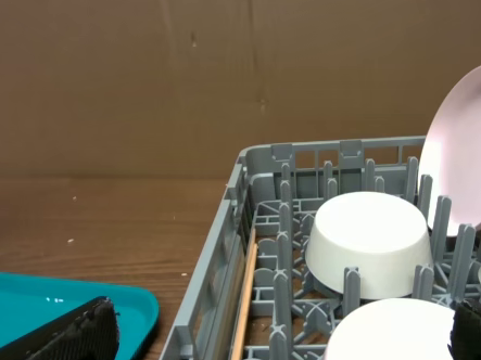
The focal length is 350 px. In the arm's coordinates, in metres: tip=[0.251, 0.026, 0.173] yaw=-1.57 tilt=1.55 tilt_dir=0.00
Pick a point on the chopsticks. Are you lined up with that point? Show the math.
Chopsticks: at (243, 310)
Spot straight below the gripper: below the picture
Gap right in the picture ≈ -0.047 m
Gap up in the picture ≈ 0.163 m
Picture right, in the arm's axes = (cos(yaw), sin(yaw)) = (cos(-1.57), sin(-1.57)) = (0.001, -1.000)
Picture up, in the arm's axes = (-sin(yaw), cos(yaw)) = (1.000, 0.001)
Move = gap right × picture right + gap up × picture up = -0.047 × (0.001, -1.000) + 0.163 × (1.000, 0.001) = (0.163, 0.047) m
New position = tip + move = (0.251, 0.026) + (0.163, 0.047) = (0.414, 0.073) m
Distance to move = √(0.163² + 0.047²) = 0.170 m
Lined up (within 0.02 m)? 0.170 ≥ 0.02, so no
